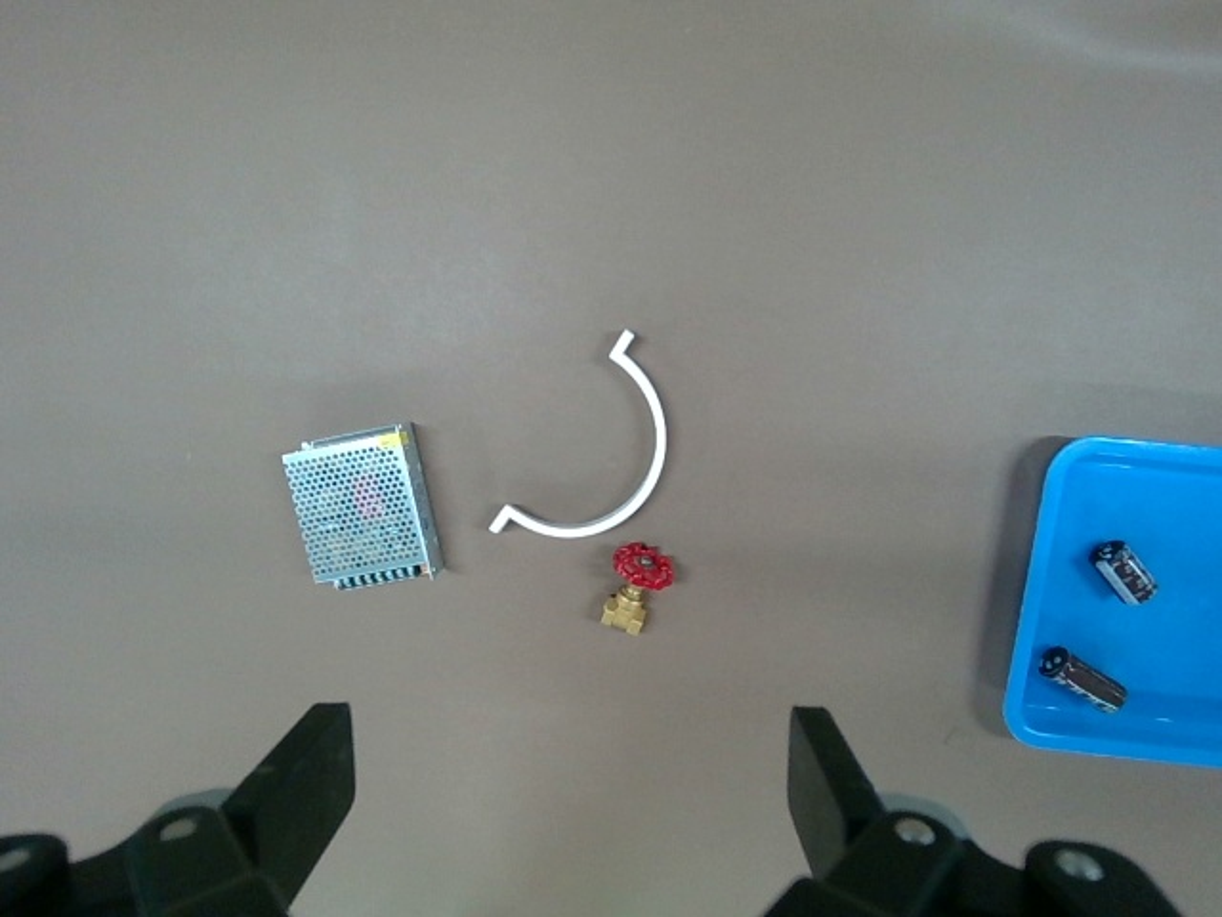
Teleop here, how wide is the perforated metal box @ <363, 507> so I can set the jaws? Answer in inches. approximately 4.2 in
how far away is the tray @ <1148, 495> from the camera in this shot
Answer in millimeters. approximately 604 mm
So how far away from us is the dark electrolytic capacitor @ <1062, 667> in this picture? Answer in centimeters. approximately 59.8 cm
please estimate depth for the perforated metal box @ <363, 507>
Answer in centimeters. approximately 60.0 cm
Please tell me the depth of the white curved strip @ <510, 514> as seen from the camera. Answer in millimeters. approximately 610 mm
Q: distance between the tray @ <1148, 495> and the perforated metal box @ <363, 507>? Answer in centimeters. approximately 64.4 cm
